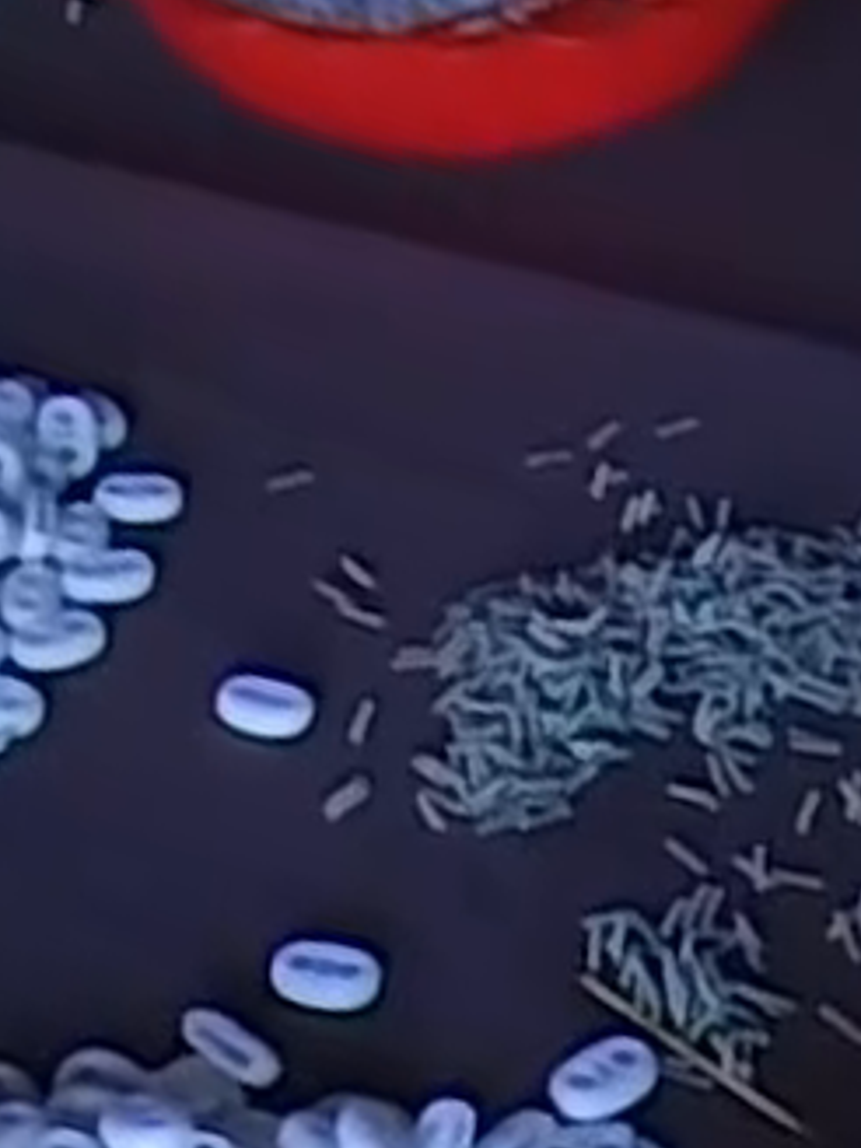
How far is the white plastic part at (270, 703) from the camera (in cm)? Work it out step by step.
Edges: (214, 708), (316, 708)
Actual size ≈ 2.3 cm
Size in pixels = 316 - 214 = 102 px
Focal length ≈ 2500 px
Distance = focal length · actual size / size in pixels = 2500 · 2.3 / 102 = 56.4 cm
